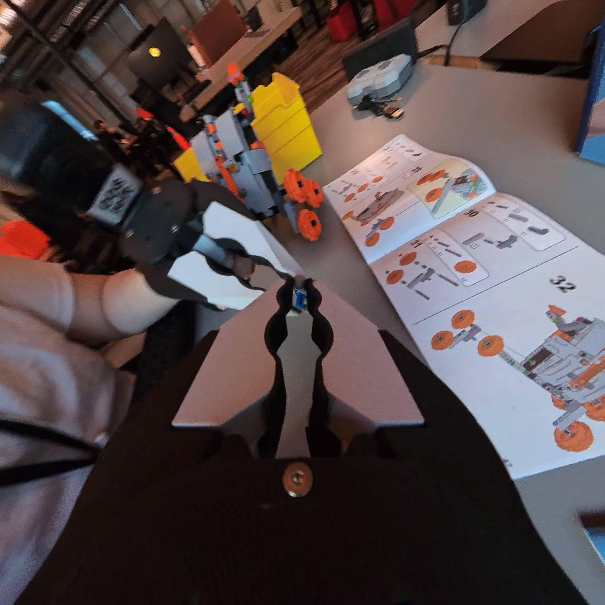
Prompt: is the camera less than 900 millimeters away from the grey controller located at x=380, y=79
Return JSON.
Response: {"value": true}

Prompt: distance camera the open instruction booklet located at x=491, y=294
(Unit: mm) Return JSON.
Response: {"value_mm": 181}

Prompt: So how far away from us is the surface at x=470, y=386 in this picture, in mm? Return JSON.
Response: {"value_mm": 161}

Prompt: From the camera's point of view, which is nearer: the surface at x=507, y=9 or the surface at x=116, y=243? Return JSON.
Response: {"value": "surface at x=507, y=9"}

Prompt: How far does the surface at x=53, y=523 lie from the point of view of this shot, in mm? Return JSON.
Response: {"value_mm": 246}

Prompt: What's the camera depth reading for the surface at x=240, y=0, in mm? Return JSON.
Response: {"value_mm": 4819}

Prompt: what is distance of the surface at x=135, y=276 to the camera
(Unit: mm) Return JSON.
Response: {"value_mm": 357}

